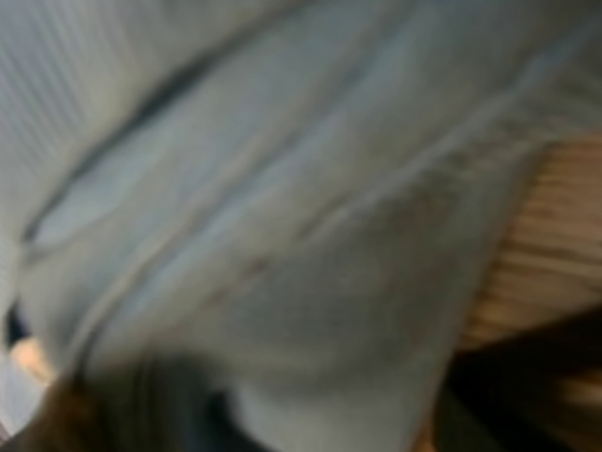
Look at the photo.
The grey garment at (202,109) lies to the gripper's left.
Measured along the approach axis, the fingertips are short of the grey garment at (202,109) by 6 millimeters.
